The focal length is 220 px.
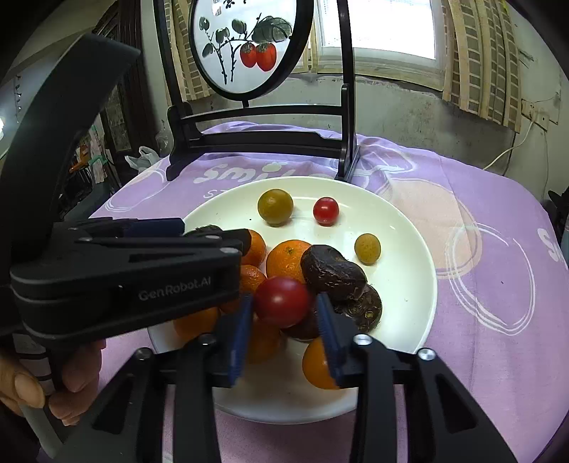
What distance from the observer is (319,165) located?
0.33 m

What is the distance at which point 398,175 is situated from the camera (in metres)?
0.29

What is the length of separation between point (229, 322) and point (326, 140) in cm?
29.9

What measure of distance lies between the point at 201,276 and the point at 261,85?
0.30 metres

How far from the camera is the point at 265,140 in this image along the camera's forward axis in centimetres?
34.5

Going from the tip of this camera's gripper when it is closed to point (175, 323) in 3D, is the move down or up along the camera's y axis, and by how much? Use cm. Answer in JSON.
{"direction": "down", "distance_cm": 2.3}

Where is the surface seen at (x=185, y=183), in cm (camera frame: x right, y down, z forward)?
(-18.1, -10.7, 35.6)

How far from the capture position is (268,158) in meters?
0.37

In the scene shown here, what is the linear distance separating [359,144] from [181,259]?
1.325ft

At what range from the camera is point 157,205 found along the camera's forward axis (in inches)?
12.52

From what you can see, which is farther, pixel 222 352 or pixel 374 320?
pixel 374 320

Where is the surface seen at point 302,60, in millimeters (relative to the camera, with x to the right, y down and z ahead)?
(67, -742, 662)

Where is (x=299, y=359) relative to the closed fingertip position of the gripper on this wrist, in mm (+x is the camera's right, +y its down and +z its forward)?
(9, 46, 12)

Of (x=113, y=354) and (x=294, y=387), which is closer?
(x=294, y=387)

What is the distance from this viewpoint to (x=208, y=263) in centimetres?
7.0

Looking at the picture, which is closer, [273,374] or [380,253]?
[273,374]

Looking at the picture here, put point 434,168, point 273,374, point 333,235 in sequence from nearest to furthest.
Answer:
1. point 273,374
2. point 333,235
3. point 434,168

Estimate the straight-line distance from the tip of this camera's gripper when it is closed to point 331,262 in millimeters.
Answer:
36

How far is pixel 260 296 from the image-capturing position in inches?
4.38

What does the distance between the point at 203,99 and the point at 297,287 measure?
127.3cm

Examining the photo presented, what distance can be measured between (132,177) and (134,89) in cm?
67.6

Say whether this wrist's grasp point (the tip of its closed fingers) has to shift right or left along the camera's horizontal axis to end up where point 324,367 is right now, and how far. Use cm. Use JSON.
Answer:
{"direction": "right", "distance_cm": 2.1}

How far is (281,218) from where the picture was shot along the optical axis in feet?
0.76

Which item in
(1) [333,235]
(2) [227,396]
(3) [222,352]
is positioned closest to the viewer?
(3) [222,352]

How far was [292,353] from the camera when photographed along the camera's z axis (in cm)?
14.5

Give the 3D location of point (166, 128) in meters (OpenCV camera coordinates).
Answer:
(-0.819, -0.783, 1.191)

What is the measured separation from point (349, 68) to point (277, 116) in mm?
808
